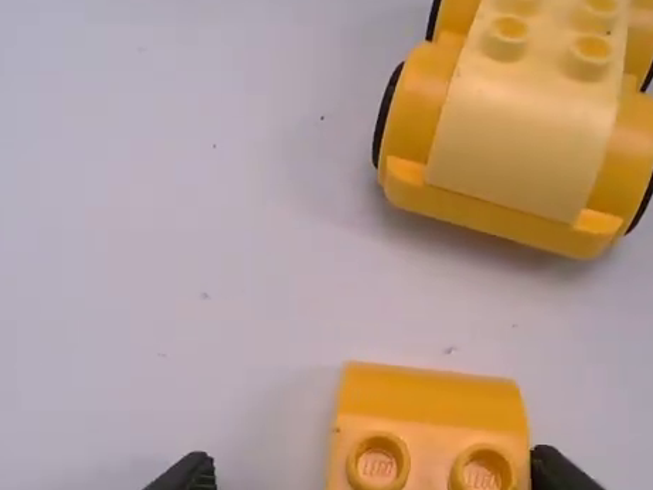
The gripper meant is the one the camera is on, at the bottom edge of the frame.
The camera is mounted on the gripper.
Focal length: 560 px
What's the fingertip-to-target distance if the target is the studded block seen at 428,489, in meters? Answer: Roughly 0.013 meters.
